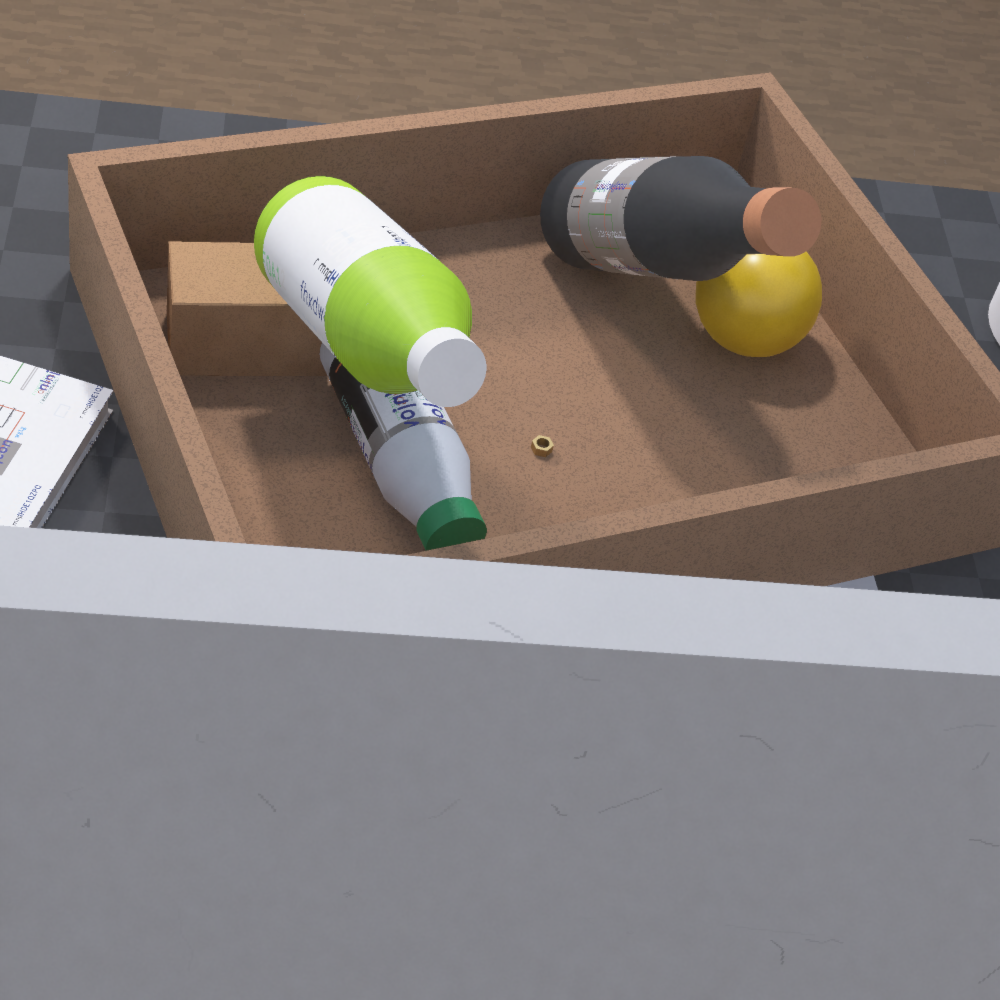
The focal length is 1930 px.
Guess how far the bottle @ (x=671, y=217) is from the lens. (Unit: inches)
35.7
So is the box @ (x=232, y=316) further from the camera than 70 inches, would you say?
no
How far does the camera sit from the ball @ (x=761, y=304)? (Unit: inches)
38.9
What depth does the camera see the nut @ (x=543, y=442) at? (Unit: inches)
38.0
For this image, is point (x=26, y=907) less than 10 inches away from the camera?
no
Depth estimate for point (x=358, y=180), please. (Unit: inches)
40.2
Give the depth of point (x=444, y=479) relative to the camera. (Unit: inches)
35.0
Tell me the distance from the viewpoint to point (x=162, y=321). (Unit: inches)
38.8
